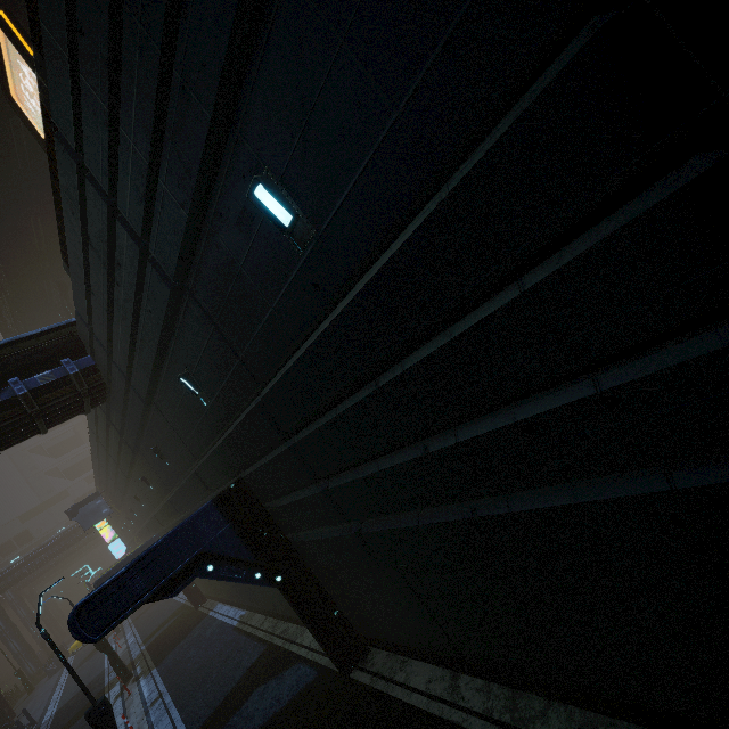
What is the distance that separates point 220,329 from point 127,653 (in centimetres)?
2827

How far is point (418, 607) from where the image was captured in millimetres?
6508

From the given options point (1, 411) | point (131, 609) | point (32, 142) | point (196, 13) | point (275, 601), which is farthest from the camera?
point (32, 142)

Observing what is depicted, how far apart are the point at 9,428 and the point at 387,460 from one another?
40.6 feet

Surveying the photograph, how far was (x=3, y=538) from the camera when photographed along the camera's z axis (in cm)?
7112

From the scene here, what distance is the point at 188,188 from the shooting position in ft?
15.7

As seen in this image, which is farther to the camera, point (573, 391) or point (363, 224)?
point (363, 224)

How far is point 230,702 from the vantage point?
10.3 meters

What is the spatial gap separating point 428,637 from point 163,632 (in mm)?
22755

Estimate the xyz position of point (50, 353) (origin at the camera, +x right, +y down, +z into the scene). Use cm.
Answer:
(-975, -34, 1132)

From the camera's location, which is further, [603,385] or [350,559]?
[350,559]

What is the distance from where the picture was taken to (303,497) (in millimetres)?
6895

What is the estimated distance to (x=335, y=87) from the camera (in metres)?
3.18

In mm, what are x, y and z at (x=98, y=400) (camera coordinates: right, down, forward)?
(-9697, 1308, 13289)

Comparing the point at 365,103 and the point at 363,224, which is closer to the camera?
the point at 365,103

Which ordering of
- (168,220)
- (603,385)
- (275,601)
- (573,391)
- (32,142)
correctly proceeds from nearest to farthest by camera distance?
1. (603,385)
2. (573,391)
3. (168,220)
4. (275,601)
5. (32,142)

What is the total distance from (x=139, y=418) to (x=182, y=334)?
6311mm

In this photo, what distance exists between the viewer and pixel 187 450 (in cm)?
1101

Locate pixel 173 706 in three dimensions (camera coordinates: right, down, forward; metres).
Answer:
(-6.48, 11.62, 12.38)

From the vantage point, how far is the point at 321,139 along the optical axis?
11.5ft

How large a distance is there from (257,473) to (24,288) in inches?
1068

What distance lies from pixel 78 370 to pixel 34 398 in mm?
1322

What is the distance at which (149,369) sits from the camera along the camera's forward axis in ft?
29.8
